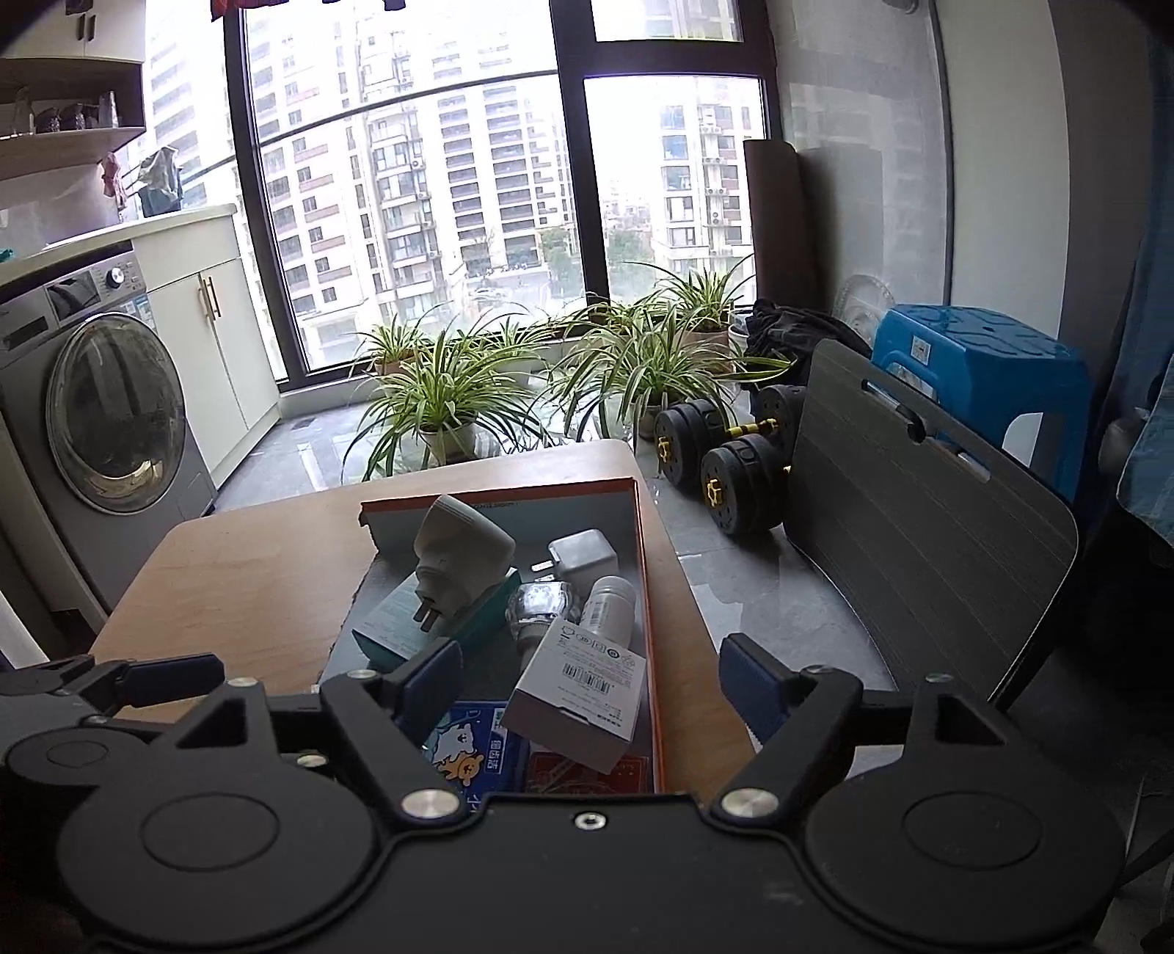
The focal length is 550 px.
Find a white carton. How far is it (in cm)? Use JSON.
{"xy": [577, 697], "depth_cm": 23.7}
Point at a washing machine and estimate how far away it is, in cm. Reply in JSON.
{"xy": [144, 478], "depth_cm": 97.4}
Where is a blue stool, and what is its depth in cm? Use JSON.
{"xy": [980, 362], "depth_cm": 52.1}
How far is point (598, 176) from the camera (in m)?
1.60
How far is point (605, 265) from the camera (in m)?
1.78
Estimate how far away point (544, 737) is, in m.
0.23
